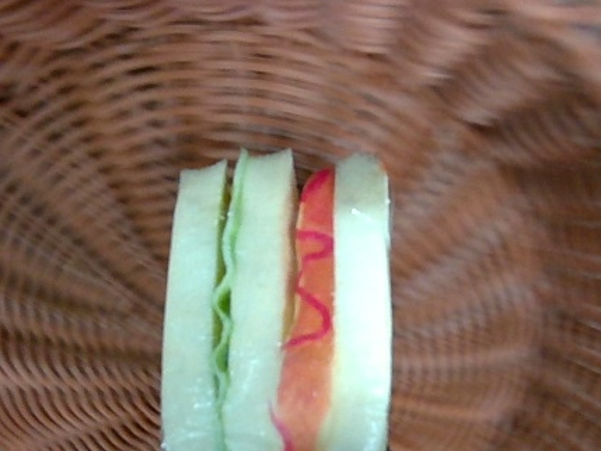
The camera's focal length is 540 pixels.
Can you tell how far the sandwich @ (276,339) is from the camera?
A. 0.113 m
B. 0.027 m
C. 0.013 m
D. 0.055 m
A.
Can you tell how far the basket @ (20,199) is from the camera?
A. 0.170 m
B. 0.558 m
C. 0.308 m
A.
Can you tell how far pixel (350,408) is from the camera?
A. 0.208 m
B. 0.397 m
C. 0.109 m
C.
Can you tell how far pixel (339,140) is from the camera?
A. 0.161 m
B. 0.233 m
A.
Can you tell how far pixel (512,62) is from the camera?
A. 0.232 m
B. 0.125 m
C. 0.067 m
B.
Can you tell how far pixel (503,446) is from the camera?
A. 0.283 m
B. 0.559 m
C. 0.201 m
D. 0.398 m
C.
